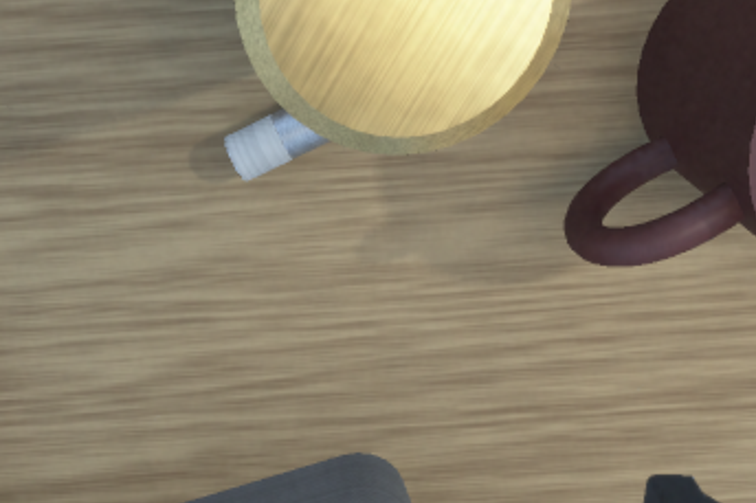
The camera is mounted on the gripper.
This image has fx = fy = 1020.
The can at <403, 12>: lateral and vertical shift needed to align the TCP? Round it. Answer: Needs 1 inch right and 2 inches up to point at the can at <403, 12>.
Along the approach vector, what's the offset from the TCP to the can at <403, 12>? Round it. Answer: That'd be 2 inches.
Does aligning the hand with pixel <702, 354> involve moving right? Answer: yes
